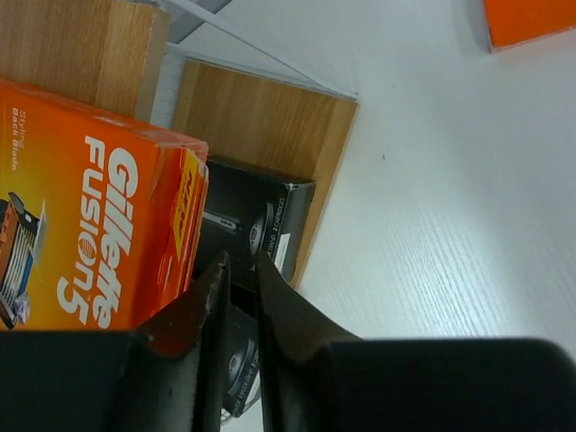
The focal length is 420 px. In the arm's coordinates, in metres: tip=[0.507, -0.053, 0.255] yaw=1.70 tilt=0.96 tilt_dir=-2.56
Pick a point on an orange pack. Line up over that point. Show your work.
Orange pack: at (50, 209)
Spot straight below the gripper: (389, 216)
Offset right in the picture ~ -0.049 m
Offset up in the picture ~ 0.019 m
Picture right, in the arm's axes = (cos(yaw), sin(yaw)) = (cos(1.70), sin(1.70)) = (-0.129, 0.992)
Picture up, in the arm's axes = (-sin(yaw), cos(yaw)) = (-0.992, -0.129)
Move = offset right * picture right + offset up * picture up = -0.049 * (-0.129, 0.992) + 0.019 * (-0.992, -0.129) = (-0.013, -0.051) m
Goal = tip + move = (0.507, -0.053) + (-0.013, -0.051) = (0.494, -0.104) m
Distance to move = sqrt((-0.013)**2 + (-0.051)**2) = 0.053 m
Lined up before moving (within 0.02 m)? 0.053 >= 0.02, so no
